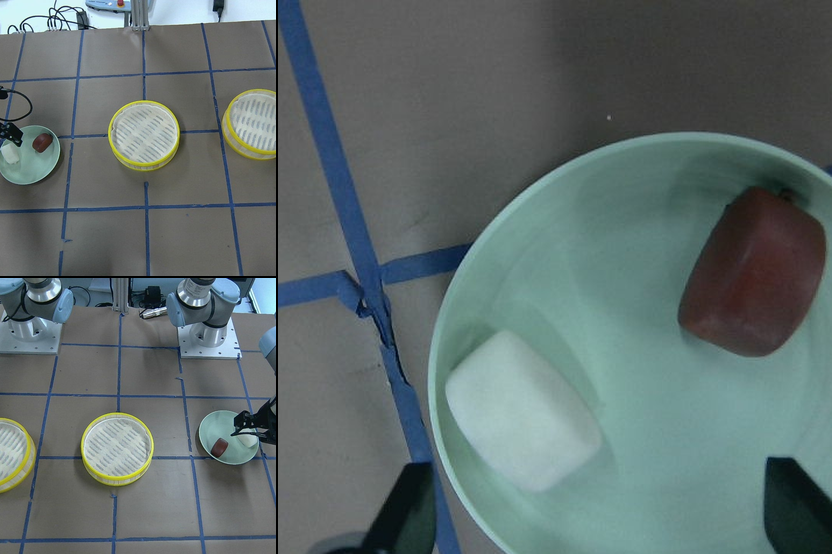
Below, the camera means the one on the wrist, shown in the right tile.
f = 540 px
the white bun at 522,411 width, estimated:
44mm
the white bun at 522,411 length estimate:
63mm
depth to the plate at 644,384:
228mm
